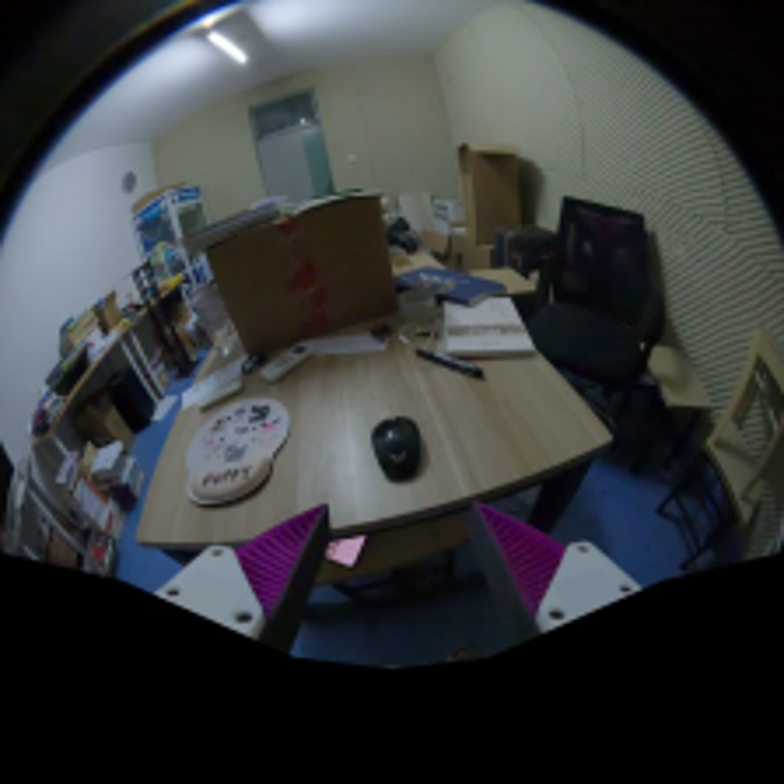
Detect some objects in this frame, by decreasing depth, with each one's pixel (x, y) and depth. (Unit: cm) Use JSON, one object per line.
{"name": "brown cardboard box", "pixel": [435, 243], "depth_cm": 281.6}
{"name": "brown cardboard box", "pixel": [463, 253], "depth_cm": 246.8}
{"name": "brown cardboard box", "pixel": [491, 194], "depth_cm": 181.5}
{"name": "black office chair", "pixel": [600, 313], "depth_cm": 116.5}
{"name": "blue book", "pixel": [446, 285], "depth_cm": 80.4}
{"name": "white remote control", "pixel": [292, 358], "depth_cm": 65.9}
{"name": "brown cardboard box", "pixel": [323, 267], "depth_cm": 65.5}
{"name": "white notebook", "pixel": [491, 327], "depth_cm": 61.6}
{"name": "pink paper", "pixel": [344, 551], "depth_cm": 58.6}
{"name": "white mouse pad", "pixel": [232, 453], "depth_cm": 47.3}
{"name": "black computer mouse", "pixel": [397, 442], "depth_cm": 39.3}

